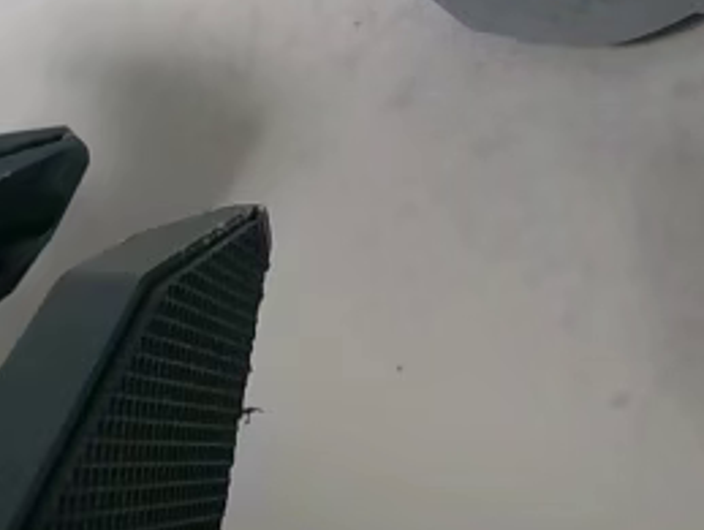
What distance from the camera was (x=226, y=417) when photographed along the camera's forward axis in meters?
0.10

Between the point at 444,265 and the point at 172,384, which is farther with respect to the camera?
the point at 444,265

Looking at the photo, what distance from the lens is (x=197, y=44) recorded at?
250 millimetres

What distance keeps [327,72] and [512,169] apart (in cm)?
5.6

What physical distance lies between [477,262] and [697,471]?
0.05 metres

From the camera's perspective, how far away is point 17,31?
316mm

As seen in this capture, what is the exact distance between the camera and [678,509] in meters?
0.14

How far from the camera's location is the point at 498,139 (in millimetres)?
181

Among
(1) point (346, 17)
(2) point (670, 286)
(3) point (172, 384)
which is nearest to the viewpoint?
(3) point (172, 384)

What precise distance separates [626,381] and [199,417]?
0.08 m

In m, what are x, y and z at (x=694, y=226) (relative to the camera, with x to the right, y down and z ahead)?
(0.049, -0.005, 0.150)

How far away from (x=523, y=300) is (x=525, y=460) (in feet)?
0.08

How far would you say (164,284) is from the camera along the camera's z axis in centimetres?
8.2

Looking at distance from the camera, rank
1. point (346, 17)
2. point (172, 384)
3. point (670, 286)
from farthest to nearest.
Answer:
point (346, 17), point (670, 286), point (172, 384)

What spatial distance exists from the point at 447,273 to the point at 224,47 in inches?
3.65

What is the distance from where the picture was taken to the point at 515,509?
15.6 centimetres

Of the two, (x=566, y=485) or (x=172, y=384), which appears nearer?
(x=172, y=384)

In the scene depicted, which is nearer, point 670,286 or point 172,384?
point 172,384

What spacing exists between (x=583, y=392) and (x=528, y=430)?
0.40 inches

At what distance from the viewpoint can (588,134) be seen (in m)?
0.17

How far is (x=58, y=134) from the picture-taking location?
0.20 m

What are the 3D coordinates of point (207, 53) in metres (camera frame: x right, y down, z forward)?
(-0.033, -0.048, 0.246)

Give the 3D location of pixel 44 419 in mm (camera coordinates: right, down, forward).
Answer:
(-18, 9, 70)
